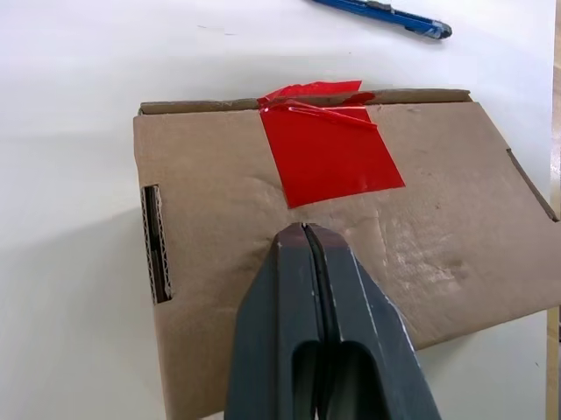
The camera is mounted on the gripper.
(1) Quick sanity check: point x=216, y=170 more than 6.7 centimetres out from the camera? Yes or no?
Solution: Yes
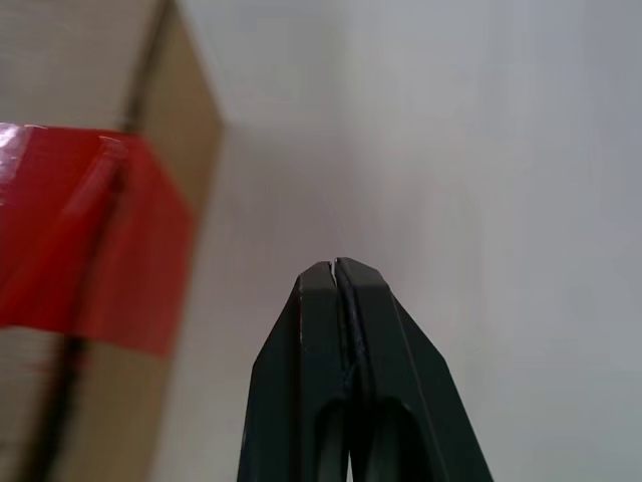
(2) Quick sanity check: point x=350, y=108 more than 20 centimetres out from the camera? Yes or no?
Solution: No
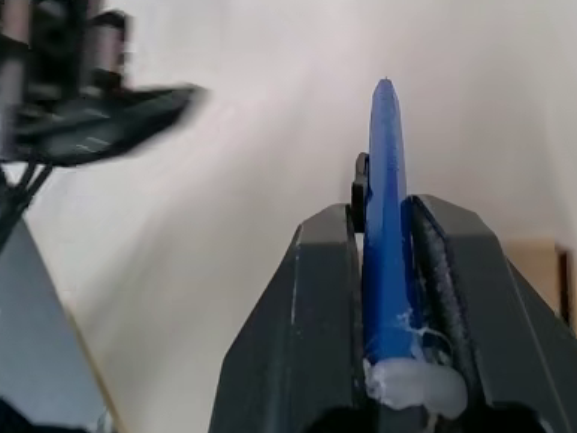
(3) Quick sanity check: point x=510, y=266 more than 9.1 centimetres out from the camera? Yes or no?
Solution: No
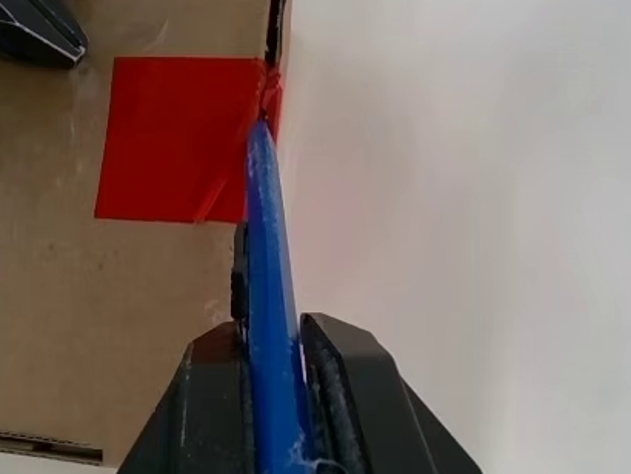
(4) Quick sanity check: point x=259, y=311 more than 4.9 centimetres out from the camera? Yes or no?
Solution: Yes
